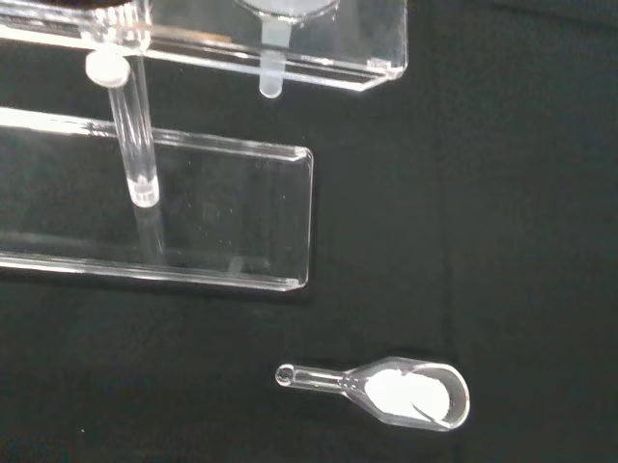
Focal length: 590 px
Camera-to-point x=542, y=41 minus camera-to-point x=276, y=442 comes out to 160 mm.
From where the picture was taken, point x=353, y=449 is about 317 mm away.
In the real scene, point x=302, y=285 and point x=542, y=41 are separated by 289 mm, point to point.
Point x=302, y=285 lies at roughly 348 mm from the camera.
